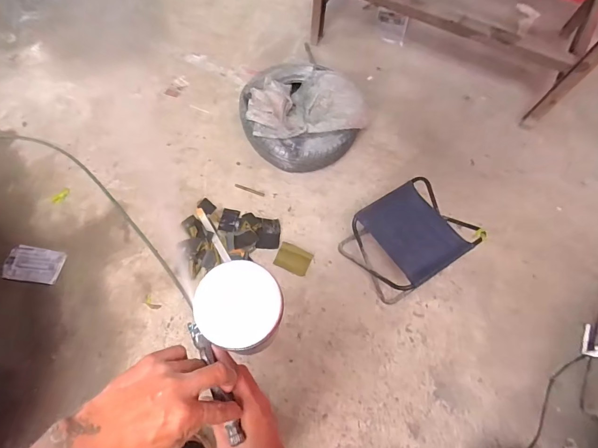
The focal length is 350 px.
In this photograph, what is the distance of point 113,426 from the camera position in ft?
0.92

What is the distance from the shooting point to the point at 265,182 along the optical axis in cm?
157.1

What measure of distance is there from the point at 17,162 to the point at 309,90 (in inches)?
55.63

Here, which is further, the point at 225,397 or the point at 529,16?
the point at 529,16

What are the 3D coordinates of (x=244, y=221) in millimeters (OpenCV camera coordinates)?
(-240, -11, 1465)

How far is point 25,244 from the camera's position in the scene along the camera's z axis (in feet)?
4.42

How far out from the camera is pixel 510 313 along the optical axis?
4.771 ft

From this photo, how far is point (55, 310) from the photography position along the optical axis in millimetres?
1247

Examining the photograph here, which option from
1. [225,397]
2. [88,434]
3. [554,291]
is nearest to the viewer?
[88,434]

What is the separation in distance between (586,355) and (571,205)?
2.098 feet

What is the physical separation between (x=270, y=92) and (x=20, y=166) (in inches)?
47.80

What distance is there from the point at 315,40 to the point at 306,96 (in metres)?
0.47

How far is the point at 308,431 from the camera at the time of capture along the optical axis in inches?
46.79

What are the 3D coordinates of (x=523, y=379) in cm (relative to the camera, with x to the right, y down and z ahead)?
(80.6, 56.7, 134.9)

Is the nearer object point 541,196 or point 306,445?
point 306,445

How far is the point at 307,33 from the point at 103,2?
4.078 feet

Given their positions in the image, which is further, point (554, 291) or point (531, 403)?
point (554, 291)

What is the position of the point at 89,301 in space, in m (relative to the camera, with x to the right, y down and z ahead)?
(-0.829, 0.305, 1.294)

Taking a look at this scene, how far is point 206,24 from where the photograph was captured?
198.8 cm

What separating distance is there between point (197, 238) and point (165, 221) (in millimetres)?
173

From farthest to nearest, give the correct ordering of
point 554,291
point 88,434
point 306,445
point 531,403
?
point 554,291 → point 531,403 → point 306,445 → point 88,434

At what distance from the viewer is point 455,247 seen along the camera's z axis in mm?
1198

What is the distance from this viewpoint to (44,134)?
5.223 feet
